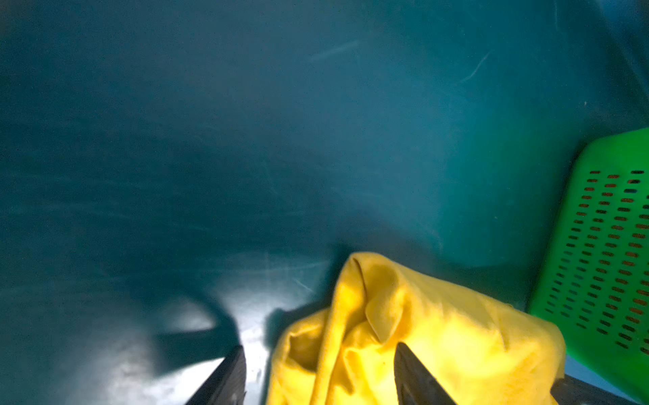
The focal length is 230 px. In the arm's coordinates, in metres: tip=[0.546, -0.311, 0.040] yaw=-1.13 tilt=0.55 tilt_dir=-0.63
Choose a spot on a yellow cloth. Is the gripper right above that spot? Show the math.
Yellow cloth: at (492, 352)
Where the gripper would land: (304, 318)
Offset right in the image ≈ 0.117 m
Offset up in the image ≈ -0.045 m
Image right, in the arm's axes = (cos(yaw), sin(yaw)) = (cos(-1.13), sin(-1.13)) = (0.427, -0.904)
Image up, in the arm's axes = (-sin(yaw), cos(yaw)) = (0.904, 0.427)
Move = offset right * image right + offset up * image up = 0.117 * (0.427, -0.904) + (-0.045) * (0.904, 0.427) = (0.009, -0.125) m
New position = tip + move = (0.546, -0.311) + (0.009, -0.125) = (0.555, -0.436) m
Distance to move = sqrt(0.009^2 + (-0.125)^2) = 0.125 m
Lined up (within 0.02 m)? 0.125 >= 0.02, so no
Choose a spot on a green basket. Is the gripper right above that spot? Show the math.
Green basket: at (571, 302)
Where the gripper would land: (304, 318)
Offset right in the image ≈ 0.253 m
Offset up in the image ≈ -0.053 m (as if seen from straight overhead; perspective puts the point's pixel above the landing spot)
Image right, in the arm's axes = (cos(yaw), sin(yaw)) = (cos(-1.13), sin(-1.13)) = (0.427, -0.904)
Image up, in the arm's axes = (-sin(yaw), cos(yaw)) = (0.904, 0.427)
Move = offset right * image right + offset up * image up = 0.253 * (0.427, -0.904) + (-0.053) * (0.904, 0.427) = (0.060, -0.251) m
New position = tip + move = (0.546, -0.311) + (0.060, -0.251) = (0.606, -0.562) m
Distance to move = sqrt(0.060^2 + (-0.251)^2) = 0.258 m
Lined up (within 0.02 m)? 0.258 >= 0.02, so no
